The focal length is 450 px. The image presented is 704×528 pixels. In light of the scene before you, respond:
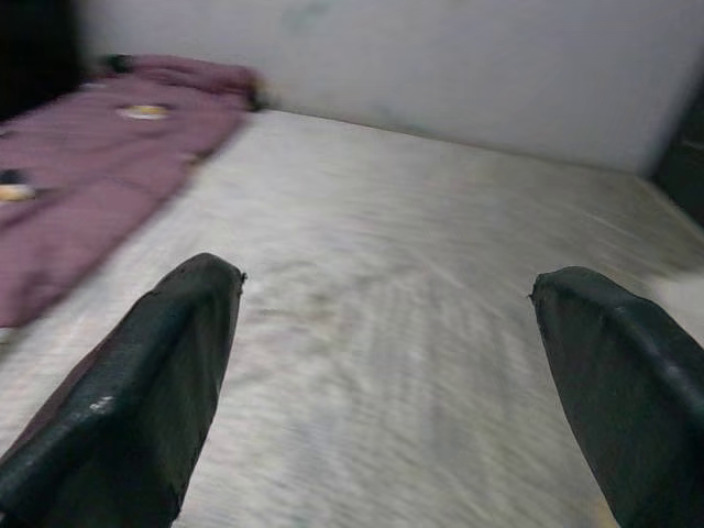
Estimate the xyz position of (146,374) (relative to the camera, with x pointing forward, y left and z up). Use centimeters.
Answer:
(6.1, 2.8, -1.6)

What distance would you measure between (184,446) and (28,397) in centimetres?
56.4

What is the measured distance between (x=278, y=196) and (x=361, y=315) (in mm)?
391

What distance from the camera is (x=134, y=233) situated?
0.79 meters

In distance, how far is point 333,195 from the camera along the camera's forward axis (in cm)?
100.9

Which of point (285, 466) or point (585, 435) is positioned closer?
point (585, 435)

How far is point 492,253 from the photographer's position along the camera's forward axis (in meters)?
0.90

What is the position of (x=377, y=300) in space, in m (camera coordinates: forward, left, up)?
(0.730, -0.043, -0.069)

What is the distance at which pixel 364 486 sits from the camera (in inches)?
18.69

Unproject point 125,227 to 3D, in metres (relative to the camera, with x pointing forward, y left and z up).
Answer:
(0.780, 0.392, 0.054)

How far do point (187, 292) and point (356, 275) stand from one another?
2.303 ft

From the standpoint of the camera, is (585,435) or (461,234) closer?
(585,435)

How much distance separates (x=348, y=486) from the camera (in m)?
0.47

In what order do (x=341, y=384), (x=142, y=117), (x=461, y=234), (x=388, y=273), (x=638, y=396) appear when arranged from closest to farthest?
1. (x=638, y=396)
2. (x=341, y=384)
3. (x=388, y=273)
4. (x=461, y=234)
5. (x=142, y=117)

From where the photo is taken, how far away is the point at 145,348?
0.06 metres

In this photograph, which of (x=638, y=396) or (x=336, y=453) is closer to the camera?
(x=638, y=396)

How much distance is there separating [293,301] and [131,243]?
30.7cm

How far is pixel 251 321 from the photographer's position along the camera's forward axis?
65.4cm

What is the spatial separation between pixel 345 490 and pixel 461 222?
2.167ft

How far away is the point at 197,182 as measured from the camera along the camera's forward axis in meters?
0.97

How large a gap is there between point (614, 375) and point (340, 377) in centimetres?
53.8

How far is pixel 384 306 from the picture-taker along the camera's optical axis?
0.72 m

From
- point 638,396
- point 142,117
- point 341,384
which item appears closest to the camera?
point 638,396
